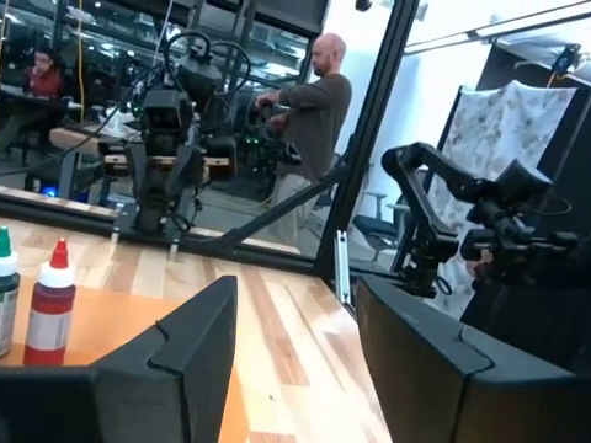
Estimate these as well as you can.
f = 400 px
<question>How far into the scene is the bottles at pixel column 52, row 307, counting from the camera?</question>
<answer>1.1 feet</answer>
<question>Quick one: depth of point column 493, row 313?</question>
<answer>7.5 feet</answer>
<question>Is point column 408, row 78 in front of point column 184, row 314, as seen from the camera? Yes or no?</question>
<answer>no</answer>
<question>Estimate the distance that separates point column 467, row 371 and the bottles at pixel column 52, row 307.</question>
<answer>1.2 feet</answer>
<question>How much distance separates the camera from point column 570, row 92?</question>
<answer>7.5 feet</answer>
<question>Which one is closer up, point column 589, row 165 or point column 467, row 371?</question>
<answer>point column 467, row 371</answer>
<question>What distance is point column 507, row 357 from the camera at?</question>
<answer>0.2 feet</answer>
